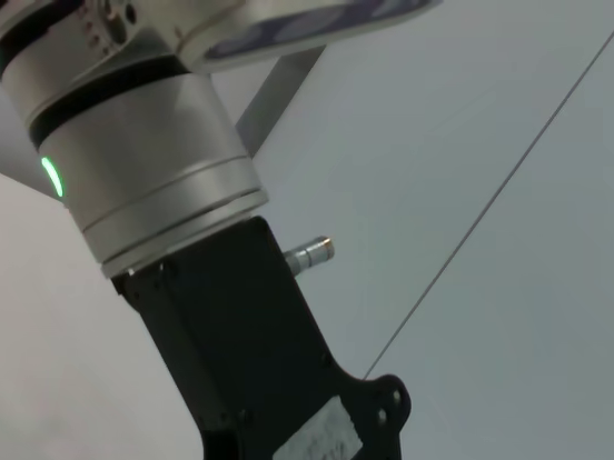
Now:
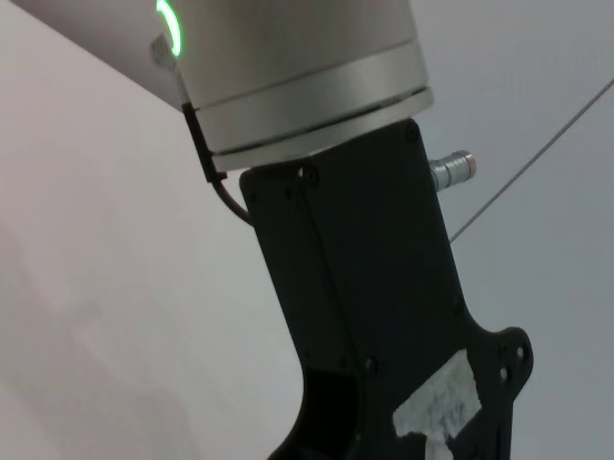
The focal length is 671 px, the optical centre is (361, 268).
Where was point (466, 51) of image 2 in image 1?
[391, 162]
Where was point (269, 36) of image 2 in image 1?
[120, 167]
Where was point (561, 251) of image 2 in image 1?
[499, 325]
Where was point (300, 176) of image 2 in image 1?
[161, 269]
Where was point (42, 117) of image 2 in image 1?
[3, 271]
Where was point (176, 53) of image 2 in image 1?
[60, 195]
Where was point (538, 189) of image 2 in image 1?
[470, 272]
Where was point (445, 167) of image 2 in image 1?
[305, 251]
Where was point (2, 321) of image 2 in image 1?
out of view
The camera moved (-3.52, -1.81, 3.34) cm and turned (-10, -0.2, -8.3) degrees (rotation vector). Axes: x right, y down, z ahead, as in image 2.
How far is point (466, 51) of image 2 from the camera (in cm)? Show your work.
Same point in image 1: (391, 162)
Lens distortion: small
Without the rotation = (391, 162) rotated by (10, 0.2, 8.3) degrees = (419, 44)
Disparity in x = 419 - 466 = -47 px
Pixels from centre = 419 - 361 = 58 px
Depth = (focal length · move right - pixels from centre · move ahead) / disparity = (671 · (-3.52) - 58 · 3.34) / (-47) = (-2361.92 - 193.72) / (-47) = -2555.64 / (-47) = 54.4 cm
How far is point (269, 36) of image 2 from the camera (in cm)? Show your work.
Same point in image 1: (120, 167)
Lens distortion: small
Without the rotation = (120, 167) rotated by (10, 0.2, 8.3) degrees = (138, 7)
Disparity in x = 138 - 269 = -131 px
Pixels from centre = 138 - 361 = -223 px
Depth = (focal length · move right - pixels from centre · move ahead) / disparity = (671 · (-3.52) - (-223) · 3.34) / (-131) = (-2361.92 - (-744.82)) / (-131) = -1617.1 / (-131) = 12.3 cm
